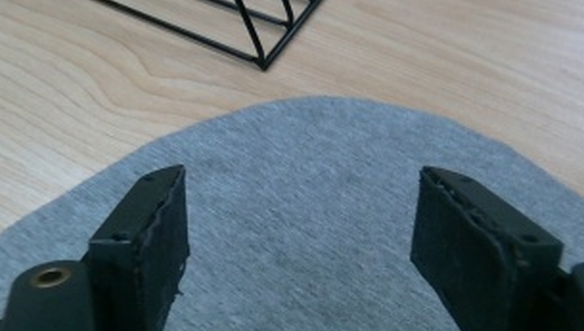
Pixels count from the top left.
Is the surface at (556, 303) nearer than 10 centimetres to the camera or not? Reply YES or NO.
YES.
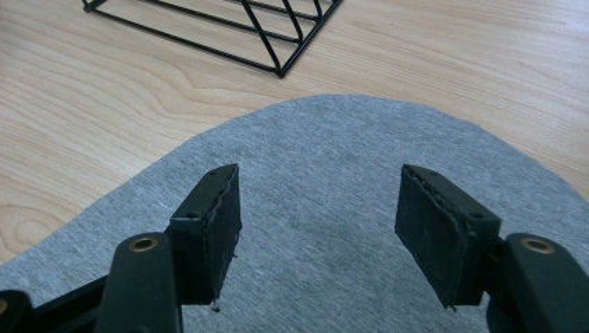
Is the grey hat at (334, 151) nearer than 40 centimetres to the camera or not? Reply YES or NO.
YES.
